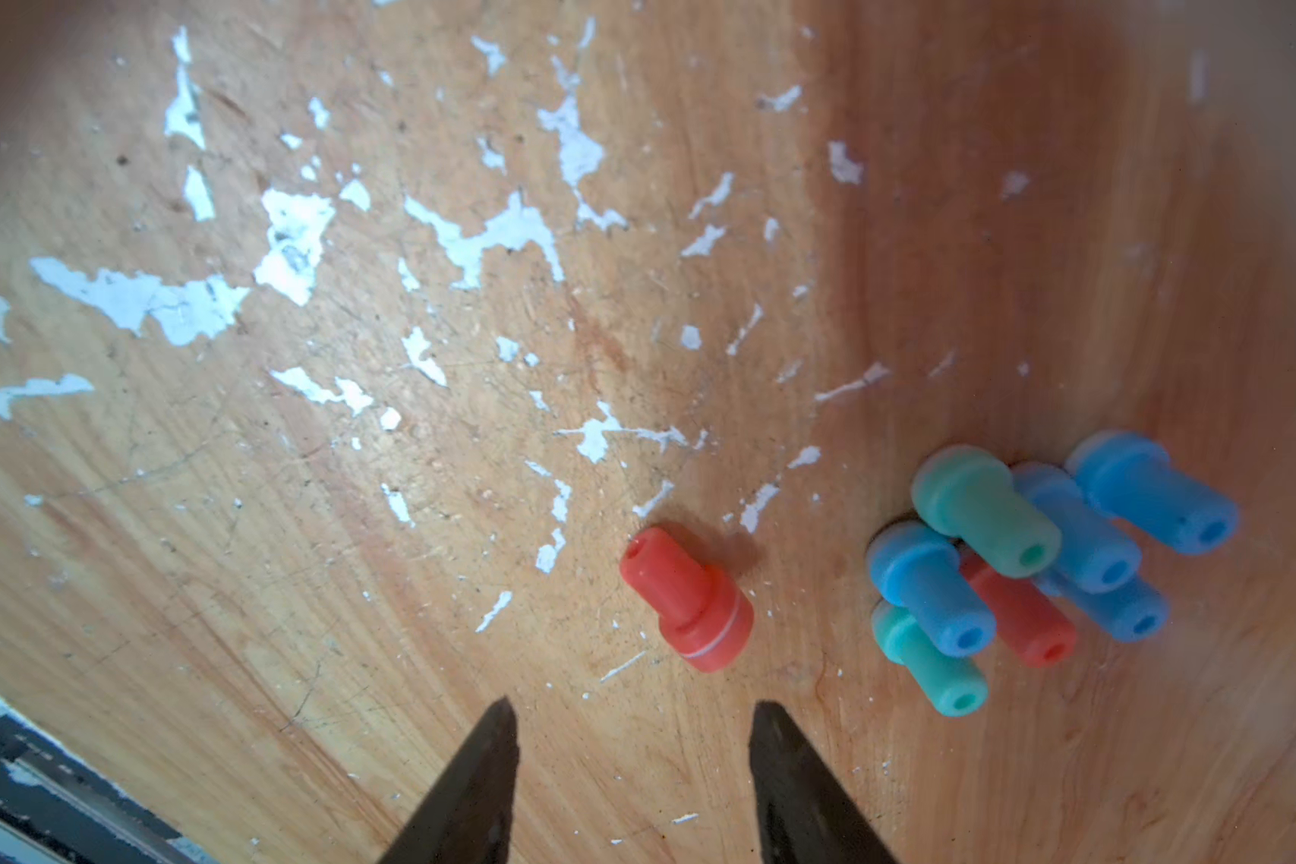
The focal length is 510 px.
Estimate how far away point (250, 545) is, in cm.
14.1
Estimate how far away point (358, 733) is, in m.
0.180
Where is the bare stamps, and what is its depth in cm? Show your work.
Position in the image: (983, 512)
Opposite edges: (967, 544), (1013, 477)
Size in pixels = √((1013 - 967)² + (544 - 477)²) = 81 px
Actual size ≈ 2.2 cm
Depth = focal length × actual size / size in pixels = 510 × 2.2 / 81 = 13.9 cm
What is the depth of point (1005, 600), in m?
0.158
